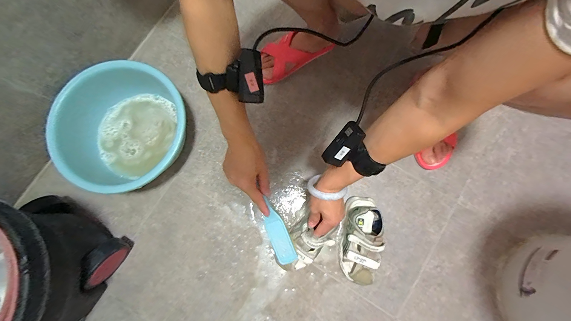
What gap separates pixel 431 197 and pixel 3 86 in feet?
2.899

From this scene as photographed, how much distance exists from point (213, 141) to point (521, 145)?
0.750m

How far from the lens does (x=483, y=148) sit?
24.30 inches

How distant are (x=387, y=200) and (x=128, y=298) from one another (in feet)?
2.045

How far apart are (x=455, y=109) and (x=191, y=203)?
1.784ft

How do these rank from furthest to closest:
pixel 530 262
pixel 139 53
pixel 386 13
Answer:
pixel 139 53, pixel 530 262, pixel 386 13

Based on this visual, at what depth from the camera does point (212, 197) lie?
60.0cm

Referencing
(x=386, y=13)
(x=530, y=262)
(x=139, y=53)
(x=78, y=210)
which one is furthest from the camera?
(x=139, y=53)

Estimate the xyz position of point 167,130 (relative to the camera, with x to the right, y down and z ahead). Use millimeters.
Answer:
(-288, -73, 613)

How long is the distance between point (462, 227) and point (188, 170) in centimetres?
65.9

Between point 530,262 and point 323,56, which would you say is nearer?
point 530,262

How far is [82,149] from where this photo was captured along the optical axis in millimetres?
552

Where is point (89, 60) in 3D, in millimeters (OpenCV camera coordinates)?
(-443, -227, 567)

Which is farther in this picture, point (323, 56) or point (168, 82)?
point (323, 56)

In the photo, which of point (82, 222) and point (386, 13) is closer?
point (386, 13)

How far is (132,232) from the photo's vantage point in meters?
0.583

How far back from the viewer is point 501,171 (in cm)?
59.3

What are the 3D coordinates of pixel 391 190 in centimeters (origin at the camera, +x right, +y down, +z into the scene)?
(24.9, 7.1, 58.9)

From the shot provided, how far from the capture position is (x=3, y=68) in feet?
1.423

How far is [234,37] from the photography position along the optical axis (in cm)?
33.6

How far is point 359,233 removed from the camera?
0.525 metres

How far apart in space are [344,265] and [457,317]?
261 mm

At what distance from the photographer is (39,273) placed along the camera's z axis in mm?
359
